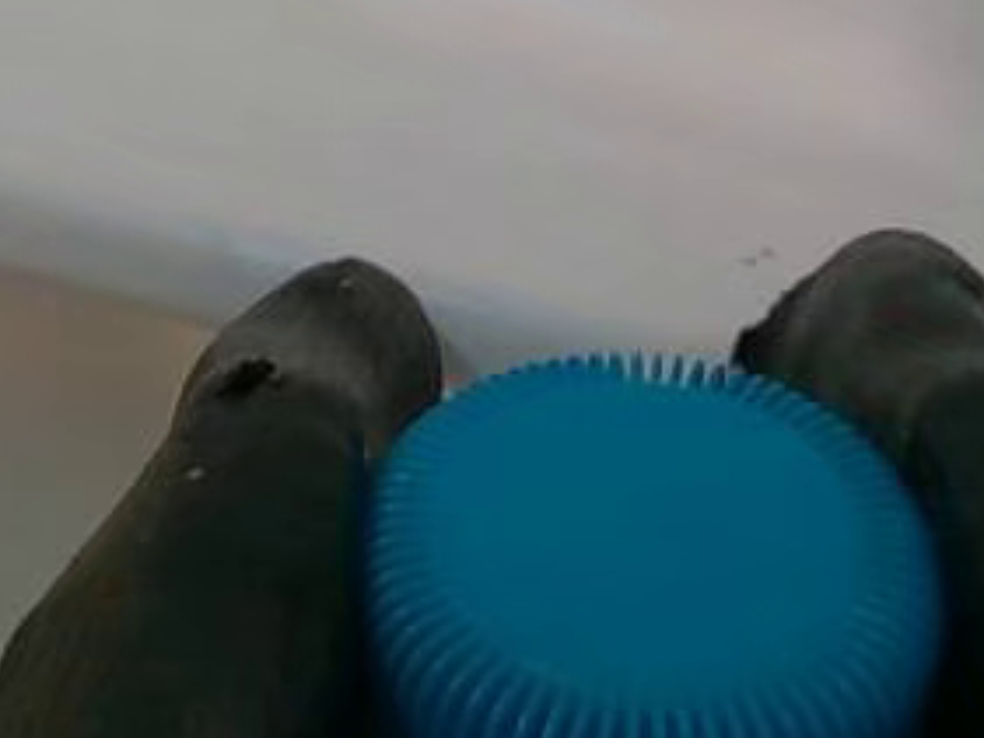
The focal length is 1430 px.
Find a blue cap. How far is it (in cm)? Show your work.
Pixel: (656, 585)
Opposite edges: (376, 671), (929, 671)
Span in the image = 929 - 376 = 553 px
Real span ≈ 2.6 cm
Distance = focal length * real span / span in the image = 1430 * 2.6 / 553 = 6.7 cm
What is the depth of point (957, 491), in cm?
7.1
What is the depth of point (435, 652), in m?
0.066
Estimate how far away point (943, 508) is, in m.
0.072
